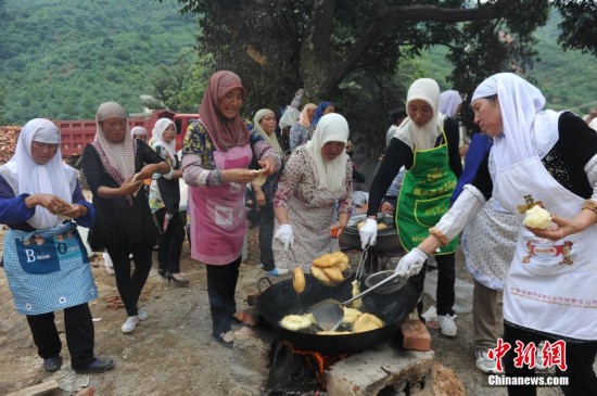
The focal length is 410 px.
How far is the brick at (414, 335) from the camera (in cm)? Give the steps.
Edges: (416, 319), (416, 351)
True span ~ 18.5 cm
Span in pixels = 351 - 319 = 32 px
Distance from the camera = focal length * true span / span in pixels = 410 * 18.5 / 32 = 237.0 cm
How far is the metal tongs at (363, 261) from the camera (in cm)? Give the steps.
Edges: (367, 244), (357, 282)
True span ~ 27.3 cm
Span in pixels = sqrt((367 - 357)**2 + (282 - 244)**2) = 39 px
Distance from the camera = focal length * true span / span in pixels = 410 * 27.3 / 39 = 287.0 cm
